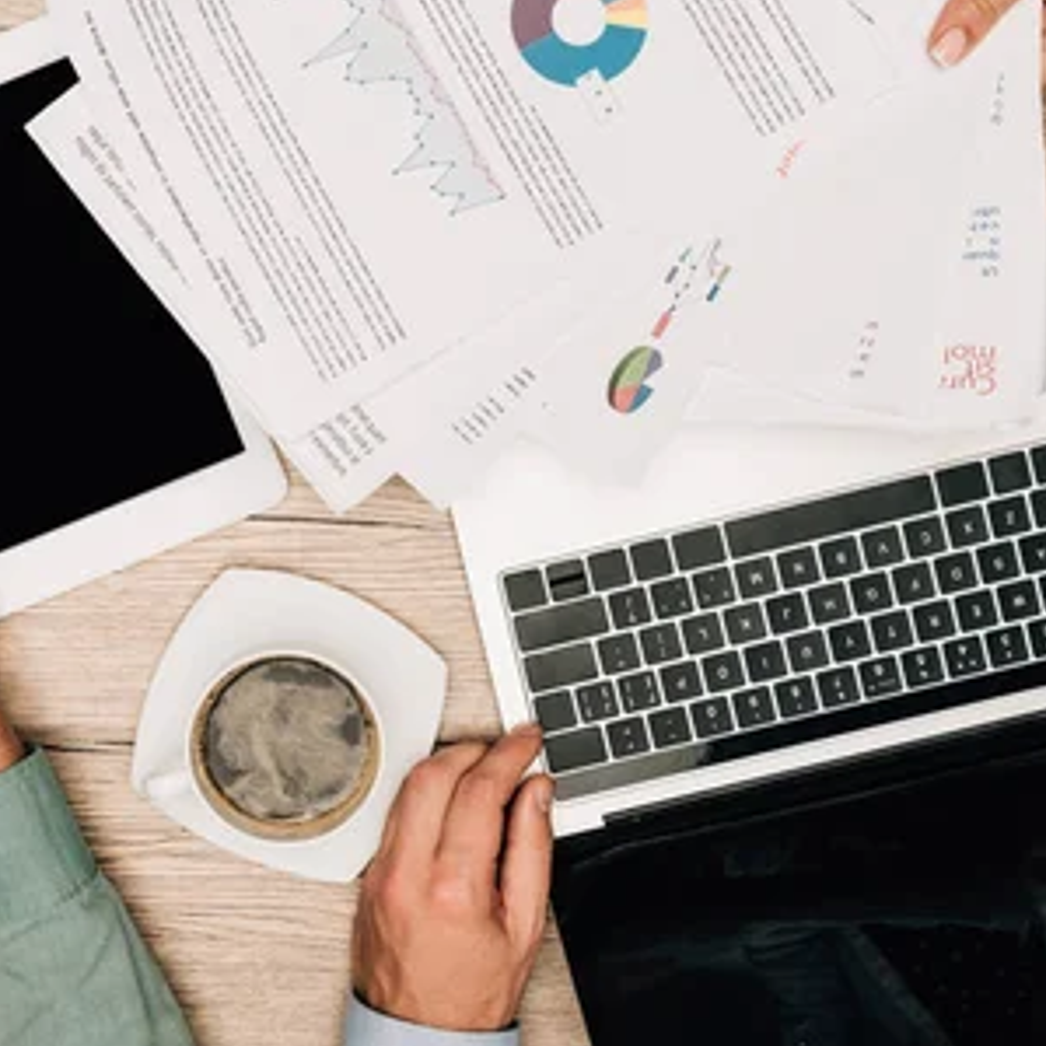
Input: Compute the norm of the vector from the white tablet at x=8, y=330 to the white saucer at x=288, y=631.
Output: 182 mm.
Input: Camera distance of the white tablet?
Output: 1029 mm.
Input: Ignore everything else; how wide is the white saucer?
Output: 141 mm.
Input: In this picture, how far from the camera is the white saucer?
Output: 1051 mm.
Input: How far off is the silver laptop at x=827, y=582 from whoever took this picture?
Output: 1032 mm.
